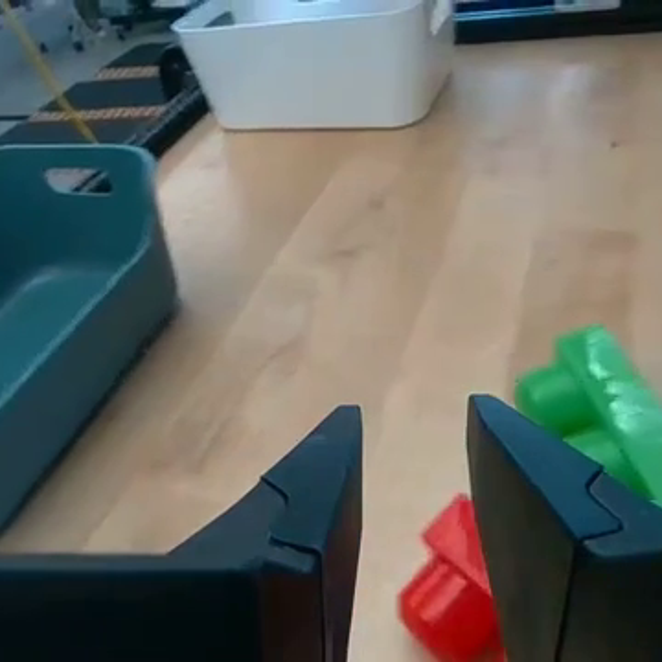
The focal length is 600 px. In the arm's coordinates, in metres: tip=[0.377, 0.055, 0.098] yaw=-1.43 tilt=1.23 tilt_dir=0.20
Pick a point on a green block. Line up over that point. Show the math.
Green block: pixel (585, 396)
Spot straight below the gripper: (433, 630)
Gap right in the image ≈ 0.059 m
Gap up in the image ≈ 0.068 m
Image right, in the arm's axes = (cos(yaw), sin(yaw)) = (cos(-1.43), sin(-1.43)) = (0.140, -0.990)
Image up, in the arm's axes = (-sin(yaw), cos(yaw)) = (0.990, 0.140)
Move = gap right × image right + gap up × image up = 0.059 × (0.140, -0.990) + 0.068 × (0.990, 0.140) = (0.076, -0.049) m
Goal = tip + move = (0.377, 0.055) + (0.076, -0.049) = (0.453, 0.006) m
Distance to move = √(0.076² + (-0.049)²) = 0.090 m
Lined up before moving (within 0.02 m)? 0.090 ≥ 0.02, so no
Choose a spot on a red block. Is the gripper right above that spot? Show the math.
Red block: pixel (445, 598)
Spot straight below the gripper: (433, 630)
Gap right in the image ≈ 0.005 m
Gap up in the image ≈ 0.007 m
Image right, in the arm's axes = (cos(yaw), sin(yaw)) = (cos(-1.43), sin(-1.43)) = (0.140, -0.990)
Image up, in the arm's axes = (-sin(yaw), cos(yaw)) = (0.990, 0.140)
Move = gap right × image right + gap up × image up = 0.005 × (0.140, -0.990) + 0.007 × (0.990, 0.140) = (0.008, -0.004) m
Goal = tip + move = (0.377, 0.055) + (0.008, -0.004) = (0.385, 0.051) m
Distance to move = √(0.008² + (-0.004)²) = 0.009 m
Lined up (within 0.02 m)? 0.009 < 0.02, so yes
